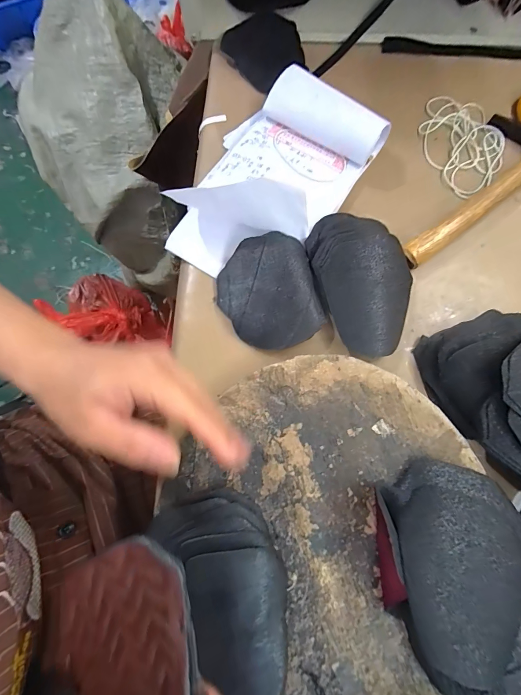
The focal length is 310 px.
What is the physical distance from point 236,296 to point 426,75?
0.37 m

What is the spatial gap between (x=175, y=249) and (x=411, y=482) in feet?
1.02

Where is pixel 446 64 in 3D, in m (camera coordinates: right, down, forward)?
(0.229, -0.347, 0.386)

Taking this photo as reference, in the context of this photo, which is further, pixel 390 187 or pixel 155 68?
pixel 155 68

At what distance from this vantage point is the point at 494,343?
10.31 inches

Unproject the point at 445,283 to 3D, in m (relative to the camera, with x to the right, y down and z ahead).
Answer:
(0.186, -0.064, 0.317)

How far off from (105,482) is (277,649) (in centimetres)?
22.0

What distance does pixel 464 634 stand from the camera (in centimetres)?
19.2

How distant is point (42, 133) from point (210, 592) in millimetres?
923

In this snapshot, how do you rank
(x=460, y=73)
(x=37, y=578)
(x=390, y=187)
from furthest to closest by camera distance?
(x=460, y=73), (x=390, y=187), (x=37, y=578)

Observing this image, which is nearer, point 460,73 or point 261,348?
point 261,348

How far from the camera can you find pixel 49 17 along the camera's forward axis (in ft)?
2.10

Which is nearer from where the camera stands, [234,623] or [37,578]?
[234,623]

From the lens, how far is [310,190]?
32.8cm

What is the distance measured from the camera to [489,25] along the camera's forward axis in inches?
15.07

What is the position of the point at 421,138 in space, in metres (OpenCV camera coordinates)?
(0.183, -0.236, 0.357)

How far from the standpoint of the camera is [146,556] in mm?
179

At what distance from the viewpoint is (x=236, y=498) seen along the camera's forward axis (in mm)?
252

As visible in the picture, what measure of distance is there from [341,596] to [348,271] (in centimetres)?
26.6

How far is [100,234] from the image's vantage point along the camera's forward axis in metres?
0.76

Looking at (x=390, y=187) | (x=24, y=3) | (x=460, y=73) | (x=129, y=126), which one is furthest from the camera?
(x=24, y=3)

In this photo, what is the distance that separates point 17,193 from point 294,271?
1.30m

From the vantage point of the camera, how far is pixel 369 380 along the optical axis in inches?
11.06
